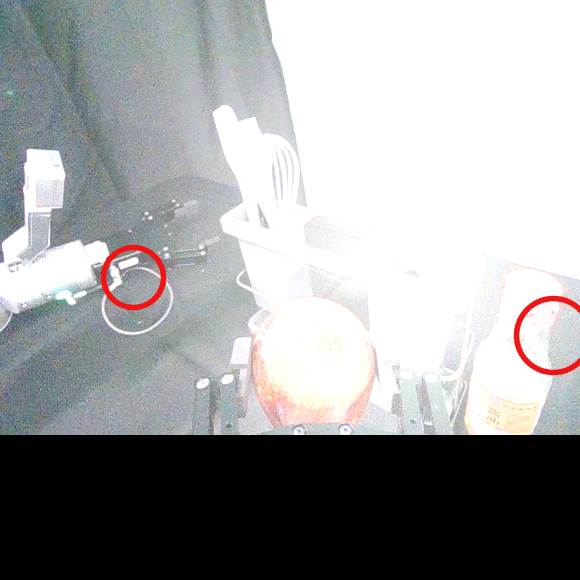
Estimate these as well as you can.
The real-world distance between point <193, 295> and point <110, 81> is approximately 20.6 inches.
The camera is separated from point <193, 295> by 20.2 inches.
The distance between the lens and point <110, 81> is 29.5 inches.
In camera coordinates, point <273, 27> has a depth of 35.0 inches.
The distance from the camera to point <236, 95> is 36.0 inches.
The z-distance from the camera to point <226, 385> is 5.2 inches.
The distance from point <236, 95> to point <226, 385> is 34.4 inches.
